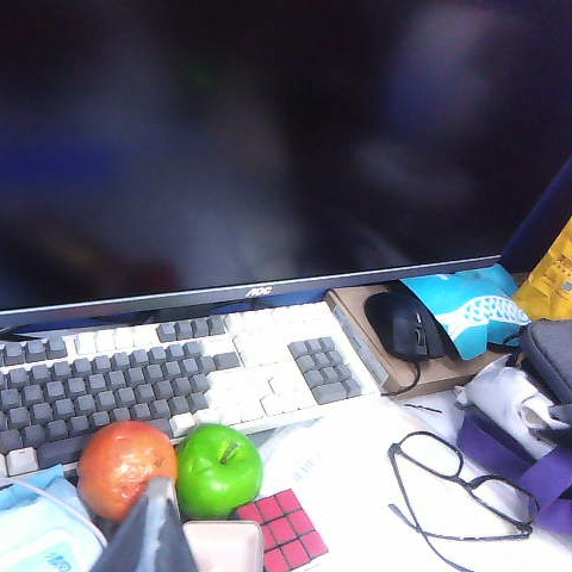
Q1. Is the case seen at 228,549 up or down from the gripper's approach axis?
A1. Move the gripper down.

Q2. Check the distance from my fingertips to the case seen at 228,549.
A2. 32.3 centimeters away.

